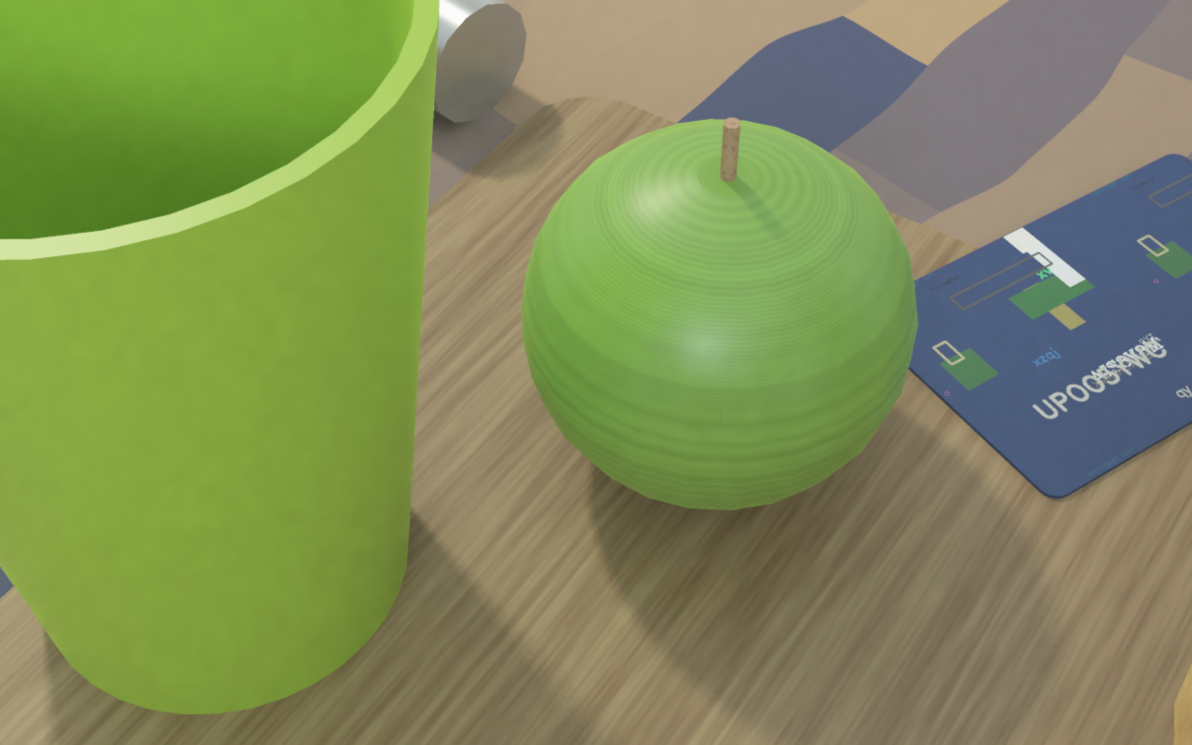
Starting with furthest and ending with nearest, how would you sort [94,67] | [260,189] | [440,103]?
[440,103]
[94,67]
[260,189]

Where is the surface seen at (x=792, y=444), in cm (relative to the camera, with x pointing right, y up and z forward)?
(2.9, -1.1, 24.9)

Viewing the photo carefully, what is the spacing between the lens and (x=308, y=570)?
233 mm

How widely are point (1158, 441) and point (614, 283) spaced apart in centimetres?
10.9

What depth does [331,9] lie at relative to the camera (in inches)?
9.04

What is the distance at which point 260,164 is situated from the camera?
0.255 m

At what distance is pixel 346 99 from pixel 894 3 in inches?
7.26

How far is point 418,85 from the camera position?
0.624 ft

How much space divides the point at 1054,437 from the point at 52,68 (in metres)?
0.175

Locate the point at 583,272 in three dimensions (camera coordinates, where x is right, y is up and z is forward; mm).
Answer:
(-2, 15, 250)

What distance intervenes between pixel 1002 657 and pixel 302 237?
13.8 centimetres

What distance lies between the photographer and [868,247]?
251 mm

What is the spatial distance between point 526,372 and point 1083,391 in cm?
10.0

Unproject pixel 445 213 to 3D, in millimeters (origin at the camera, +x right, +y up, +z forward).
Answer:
(-30, 32, 333)

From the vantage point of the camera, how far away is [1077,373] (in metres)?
0.302

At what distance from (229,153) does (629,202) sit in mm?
62

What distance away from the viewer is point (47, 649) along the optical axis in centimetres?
26.3

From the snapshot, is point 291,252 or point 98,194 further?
point 98,194

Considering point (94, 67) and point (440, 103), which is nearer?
point (94, 67)

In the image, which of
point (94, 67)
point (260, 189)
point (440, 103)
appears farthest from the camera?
point (440, 103)

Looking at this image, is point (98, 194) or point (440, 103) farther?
point (440, 103)

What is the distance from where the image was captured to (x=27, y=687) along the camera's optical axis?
0.258 m

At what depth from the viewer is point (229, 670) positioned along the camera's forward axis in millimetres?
245
